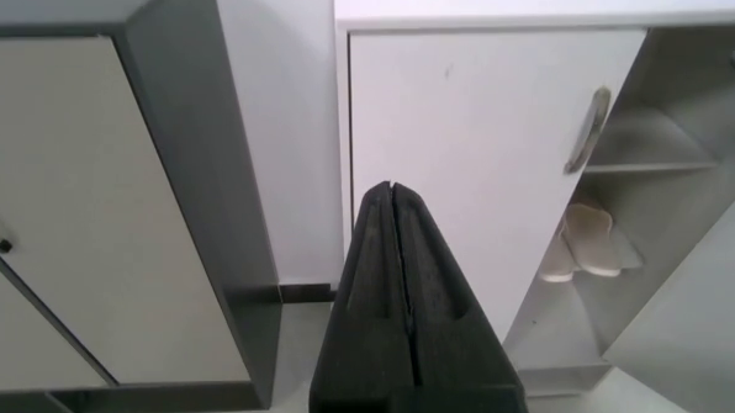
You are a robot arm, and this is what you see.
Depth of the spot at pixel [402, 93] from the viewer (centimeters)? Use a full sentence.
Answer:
Seen from the camera, the spot at pixel [402, 93] lies at a depth of 37.0 cm.
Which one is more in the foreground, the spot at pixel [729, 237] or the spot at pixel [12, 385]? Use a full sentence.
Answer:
Comparing the spot at pixel [729, 237] and the spot at pixel [12, 385], the smaller distance from the camera belongs to the spot at pixel [729, 237].
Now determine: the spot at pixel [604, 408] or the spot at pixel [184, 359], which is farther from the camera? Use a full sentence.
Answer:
Ranking the spot at pixel [604, 408] and the spot at pixel [184, 359] by depth, the farther comes out as the spot at pixel [604, 408].
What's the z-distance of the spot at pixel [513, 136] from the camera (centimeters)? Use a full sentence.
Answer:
The spot at pixel [513, 136] has a depth from the camera of 40.6 cm.
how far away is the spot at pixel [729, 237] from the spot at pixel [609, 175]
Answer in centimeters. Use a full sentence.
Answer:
Measured in 3D, the distance from the spot at pixel [609, 175] to the spot at pixel [729, 237] is 24.5 cm.
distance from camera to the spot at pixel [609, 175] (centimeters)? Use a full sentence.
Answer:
Seen from the camera, the spot at pixel [609, 175] lies at a depth of 75.9 cm.
